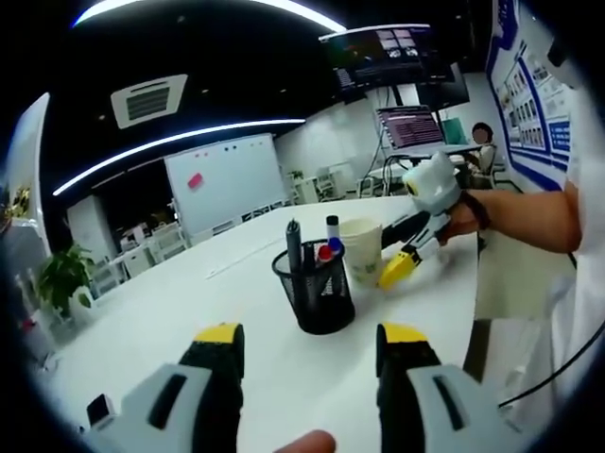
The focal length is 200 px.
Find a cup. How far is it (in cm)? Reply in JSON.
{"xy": [362, 238], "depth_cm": 25.6}
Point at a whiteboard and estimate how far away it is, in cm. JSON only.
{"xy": [240, 181], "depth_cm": 139.1}
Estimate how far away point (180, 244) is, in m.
2.639
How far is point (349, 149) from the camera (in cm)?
489.5
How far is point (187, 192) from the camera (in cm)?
113.8
